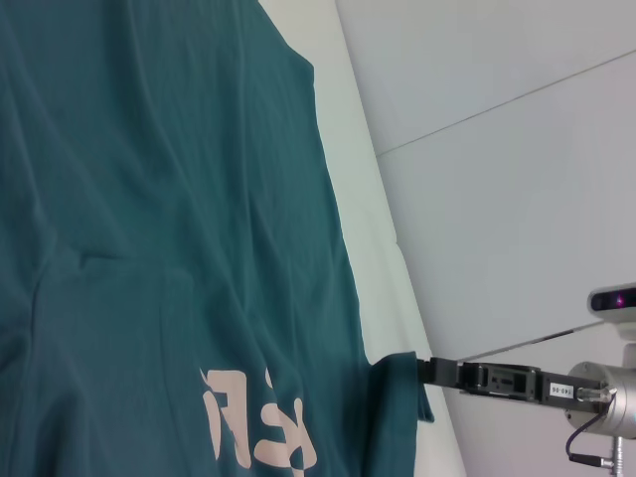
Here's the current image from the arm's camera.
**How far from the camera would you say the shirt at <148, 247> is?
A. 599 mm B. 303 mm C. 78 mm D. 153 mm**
B

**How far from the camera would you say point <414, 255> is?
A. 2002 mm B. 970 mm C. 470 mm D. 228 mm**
B

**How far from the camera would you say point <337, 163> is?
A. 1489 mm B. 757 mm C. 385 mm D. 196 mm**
B

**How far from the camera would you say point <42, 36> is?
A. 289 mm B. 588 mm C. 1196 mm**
A

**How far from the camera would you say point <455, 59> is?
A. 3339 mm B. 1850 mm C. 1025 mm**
C

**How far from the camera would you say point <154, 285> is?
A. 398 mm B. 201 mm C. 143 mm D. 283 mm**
D

